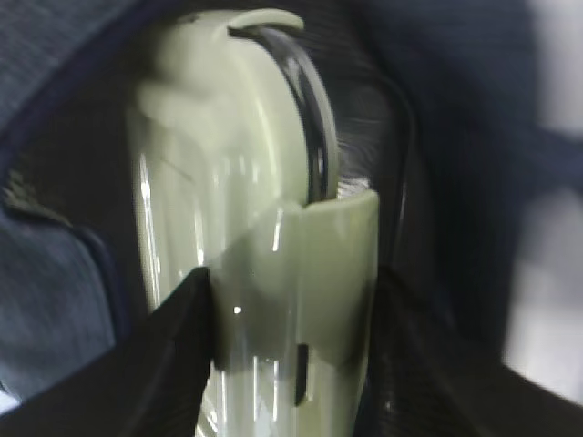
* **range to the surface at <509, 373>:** 0.072 m
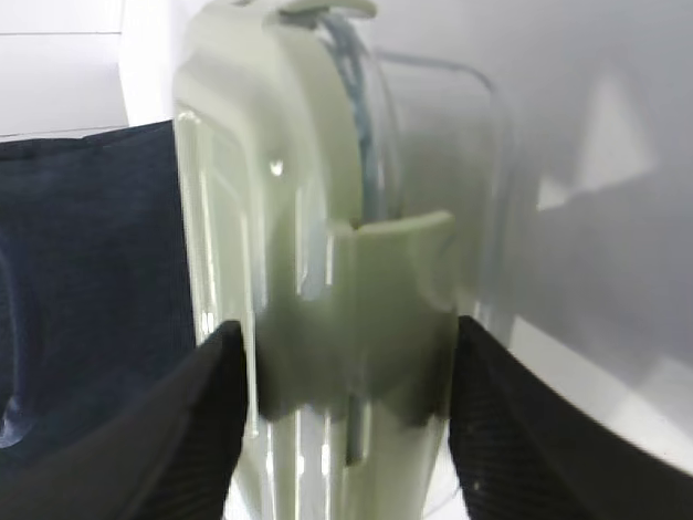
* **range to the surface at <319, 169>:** 0.090 m
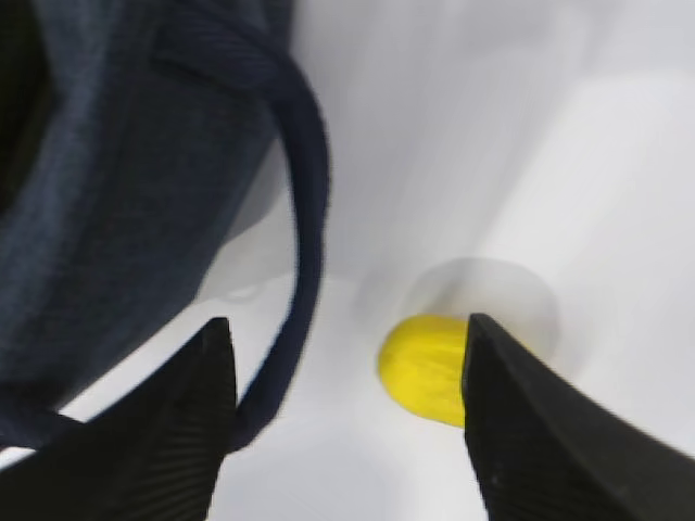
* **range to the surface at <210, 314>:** 0.332 m
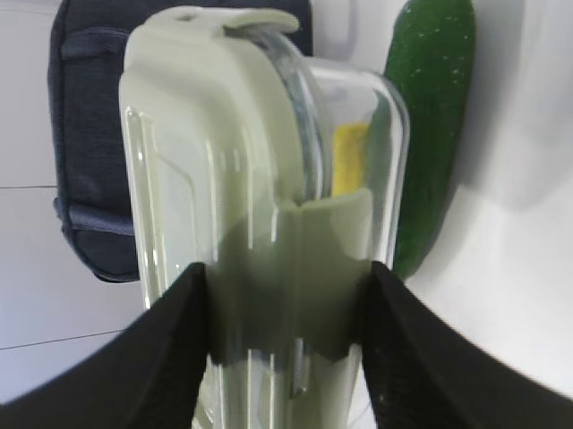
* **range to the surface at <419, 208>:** 0.221 m
